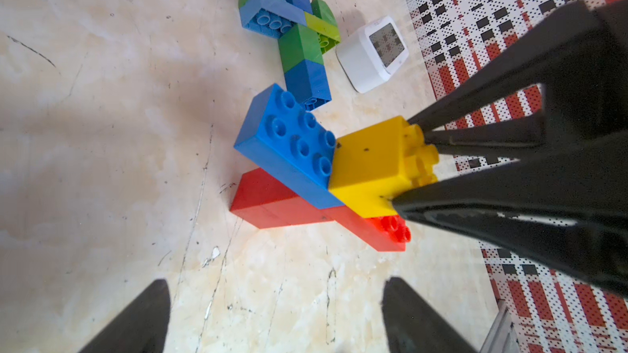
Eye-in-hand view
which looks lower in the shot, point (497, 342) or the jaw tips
point (497, 342)
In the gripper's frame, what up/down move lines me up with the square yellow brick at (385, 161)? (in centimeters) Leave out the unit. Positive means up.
2.7
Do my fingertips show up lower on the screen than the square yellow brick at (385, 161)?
yes
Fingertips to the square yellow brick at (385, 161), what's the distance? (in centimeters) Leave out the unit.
6.8
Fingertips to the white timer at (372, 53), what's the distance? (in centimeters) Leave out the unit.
32.4
